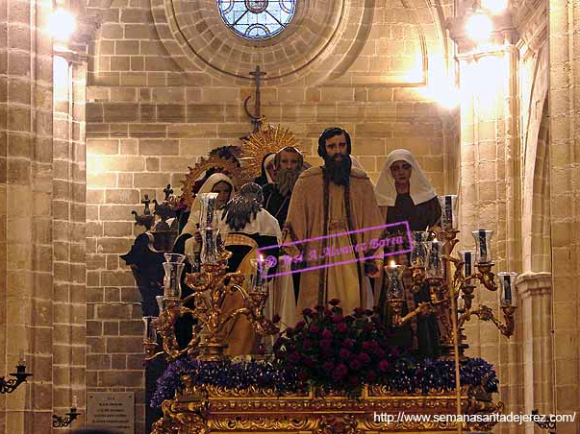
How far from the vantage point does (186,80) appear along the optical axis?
28.2 m

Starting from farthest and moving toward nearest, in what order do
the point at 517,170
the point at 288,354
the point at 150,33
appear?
the point at 150,33
the point at 517,170
the point at 288,354

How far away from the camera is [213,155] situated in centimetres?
2640

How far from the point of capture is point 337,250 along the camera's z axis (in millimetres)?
17205

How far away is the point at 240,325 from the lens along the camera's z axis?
57.7 ft

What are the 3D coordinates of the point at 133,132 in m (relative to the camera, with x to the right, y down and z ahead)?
(-2.27, -1.22, 27.77)

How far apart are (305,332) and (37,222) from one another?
400 centimetres

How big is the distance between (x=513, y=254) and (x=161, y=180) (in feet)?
20.3

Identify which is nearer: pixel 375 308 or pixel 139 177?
pixel 375 308

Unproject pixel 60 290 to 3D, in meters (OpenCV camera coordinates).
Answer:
(-2.80, 0.89, 23.27)

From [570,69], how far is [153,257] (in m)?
8.61

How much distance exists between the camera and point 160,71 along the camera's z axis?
92.5 feet

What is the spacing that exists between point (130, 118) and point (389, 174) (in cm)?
1030

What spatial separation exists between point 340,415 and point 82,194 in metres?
8.85

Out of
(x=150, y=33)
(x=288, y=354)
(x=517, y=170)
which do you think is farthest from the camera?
(x=150, y=33)

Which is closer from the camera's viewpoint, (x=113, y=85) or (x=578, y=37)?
(x=578, y=37)

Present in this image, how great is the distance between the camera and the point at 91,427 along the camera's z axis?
29.4 feet

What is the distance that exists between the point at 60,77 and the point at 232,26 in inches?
187

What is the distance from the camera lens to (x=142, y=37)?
28334mm

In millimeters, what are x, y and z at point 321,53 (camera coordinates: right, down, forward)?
(472, -2440, 28487)

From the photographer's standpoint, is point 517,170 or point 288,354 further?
point 517,170

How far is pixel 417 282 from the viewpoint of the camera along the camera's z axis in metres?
16.3

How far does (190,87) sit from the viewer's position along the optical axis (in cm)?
2813
